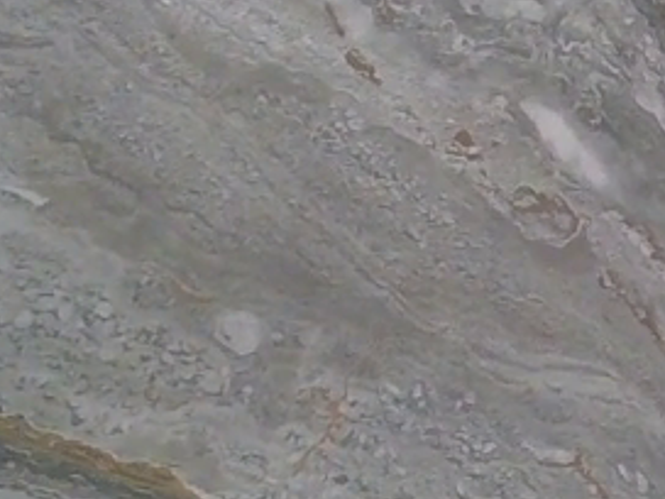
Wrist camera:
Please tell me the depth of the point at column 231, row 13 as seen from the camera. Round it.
25 centimetres
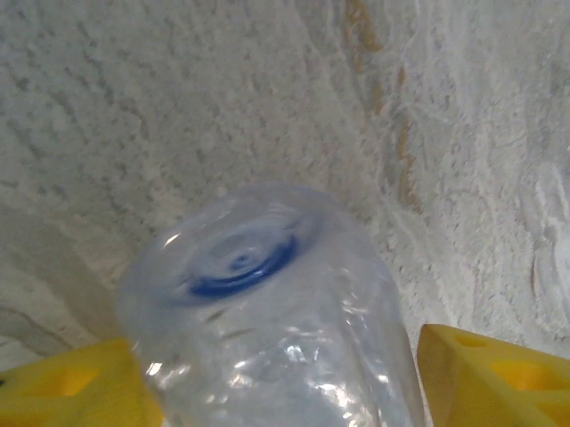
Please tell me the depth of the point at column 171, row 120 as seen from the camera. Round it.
8 centimetres
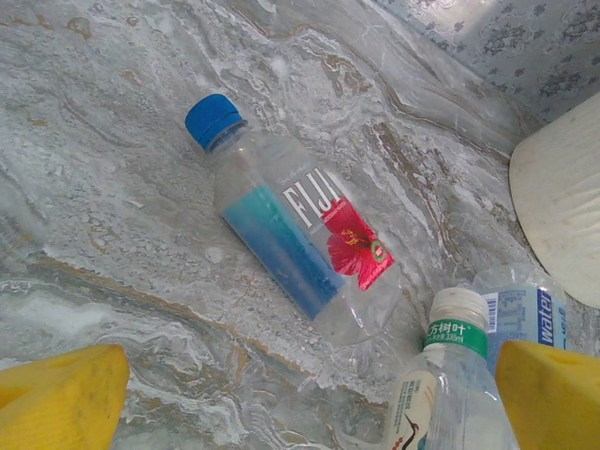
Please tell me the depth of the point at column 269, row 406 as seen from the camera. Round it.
21 centimetres
